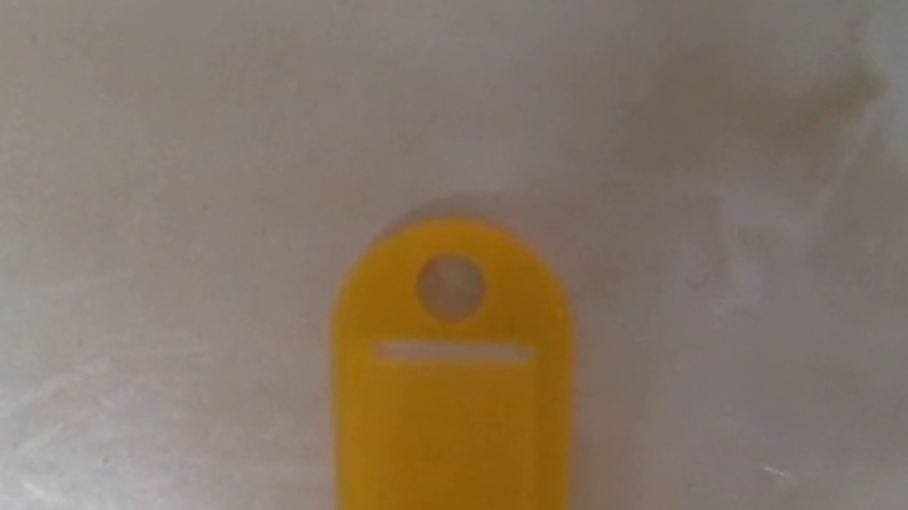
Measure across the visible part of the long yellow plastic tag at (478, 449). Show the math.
Actual span ≈ 2.3 cm
Edge pixels: (336, 446), (571, 451)
Apparent span = √((571 - 336)² + (451 - 446)²) = 235 px
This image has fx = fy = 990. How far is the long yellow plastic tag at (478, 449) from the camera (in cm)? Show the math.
Depth = focal length × actual span / apparent span = 990 × 2.3 / 235 = 9.7 cm
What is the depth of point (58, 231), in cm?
8.8
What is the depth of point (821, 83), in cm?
8.6
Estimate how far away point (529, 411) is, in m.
0.09
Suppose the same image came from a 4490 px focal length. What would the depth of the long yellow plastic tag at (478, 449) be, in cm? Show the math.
Depth = focal length × actual span / apparent span = 4490 × 2.3 / 235 = 43.9 cm
